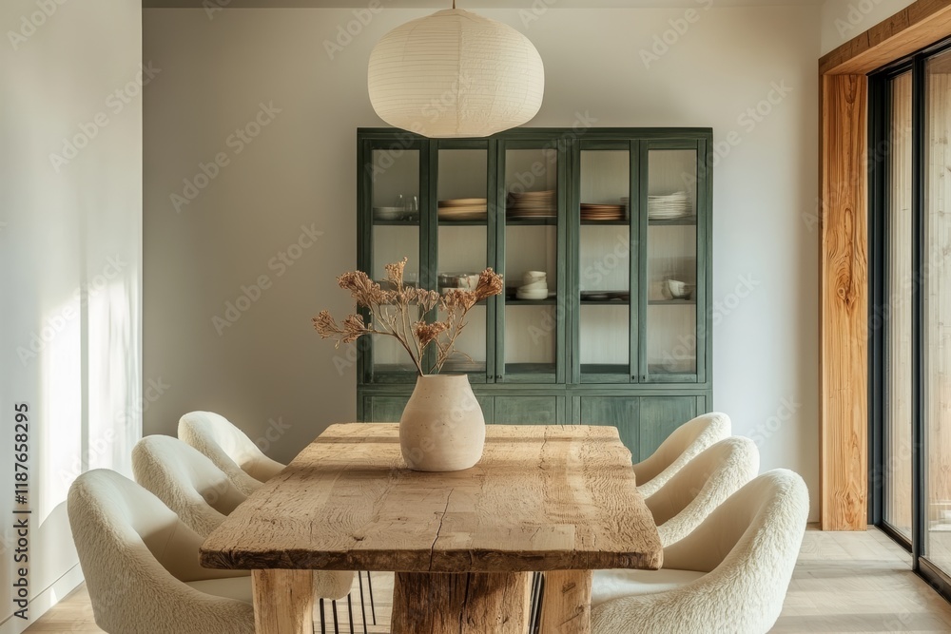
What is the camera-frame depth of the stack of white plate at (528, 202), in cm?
417.6
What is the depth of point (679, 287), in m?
4.18
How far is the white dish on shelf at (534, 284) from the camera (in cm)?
419.5
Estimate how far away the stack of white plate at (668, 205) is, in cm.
416.8
